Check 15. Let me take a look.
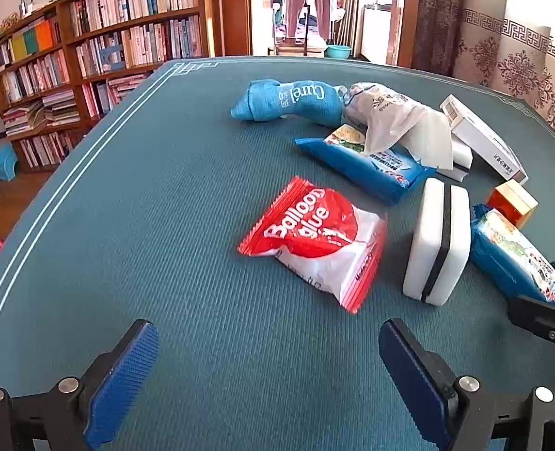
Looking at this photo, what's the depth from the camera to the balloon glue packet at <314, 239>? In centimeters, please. 15 centimetres.
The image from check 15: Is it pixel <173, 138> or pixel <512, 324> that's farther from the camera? Pixel <173, 138>.
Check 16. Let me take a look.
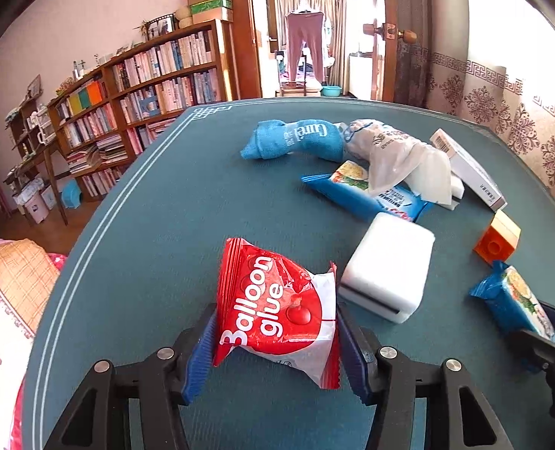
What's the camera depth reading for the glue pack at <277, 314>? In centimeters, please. 10 centimetres.
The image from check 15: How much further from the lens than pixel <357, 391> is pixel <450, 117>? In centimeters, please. 11 centimetres.
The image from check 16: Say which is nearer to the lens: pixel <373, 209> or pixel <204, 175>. Pixel <373, 209>.
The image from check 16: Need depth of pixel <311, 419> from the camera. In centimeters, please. 9 centimetres.
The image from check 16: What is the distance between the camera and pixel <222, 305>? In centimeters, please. 10 centimetres.
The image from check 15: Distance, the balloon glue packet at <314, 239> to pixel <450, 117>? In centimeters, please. 20 centimetres.
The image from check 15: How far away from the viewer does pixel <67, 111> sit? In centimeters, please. 135 centimetres.
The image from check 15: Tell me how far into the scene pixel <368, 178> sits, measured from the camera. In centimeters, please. 21 centimetres.
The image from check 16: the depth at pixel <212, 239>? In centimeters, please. 18 centimetres.
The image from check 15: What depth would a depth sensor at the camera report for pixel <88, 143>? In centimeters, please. 28 centimetres.
